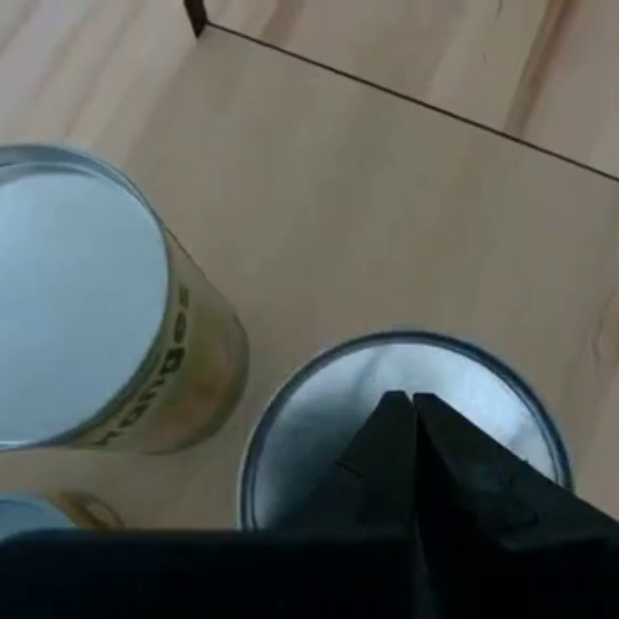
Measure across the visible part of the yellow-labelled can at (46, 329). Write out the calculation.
Physical size ~ 6.9 cm
Edge pixels: (45, 446), (49, 147)
Size in the image = sqrt((49 - 45)**2 + (446 - 147)**2) = 299 px
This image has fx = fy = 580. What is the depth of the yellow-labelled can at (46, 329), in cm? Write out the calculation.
Distance = focal length * physical size / size in the image = 580 * 6.9 / 299 = 13.4 cm
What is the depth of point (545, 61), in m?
0.309
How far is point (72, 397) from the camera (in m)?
0.122
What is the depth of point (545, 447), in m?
0.118
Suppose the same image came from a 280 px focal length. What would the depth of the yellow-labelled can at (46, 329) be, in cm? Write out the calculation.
Distance = focal length * physical size / size in the image = 280 * 6.9 / 299 = 6.5 cm
